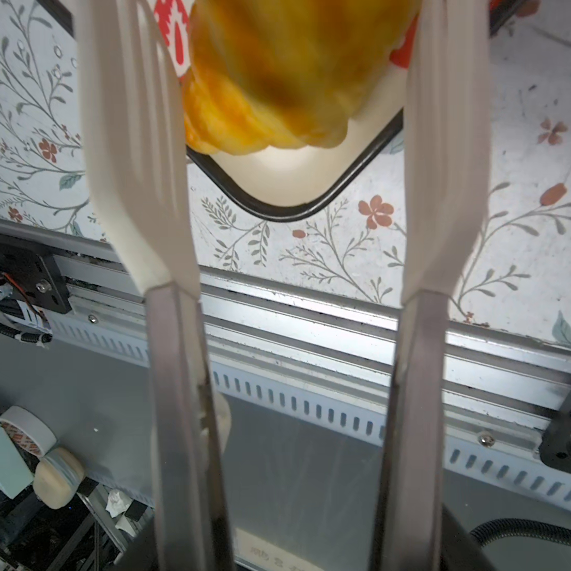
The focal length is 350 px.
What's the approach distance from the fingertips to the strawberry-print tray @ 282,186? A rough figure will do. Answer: 0.13 metres
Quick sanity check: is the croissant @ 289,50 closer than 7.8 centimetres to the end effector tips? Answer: no
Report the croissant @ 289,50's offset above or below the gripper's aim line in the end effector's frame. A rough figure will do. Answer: up by 0.10 metres
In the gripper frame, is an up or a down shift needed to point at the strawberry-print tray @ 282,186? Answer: up
